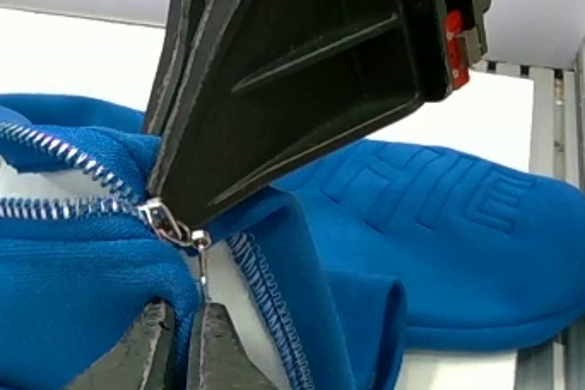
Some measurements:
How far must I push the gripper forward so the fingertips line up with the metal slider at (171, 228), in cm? About 1.5 cm
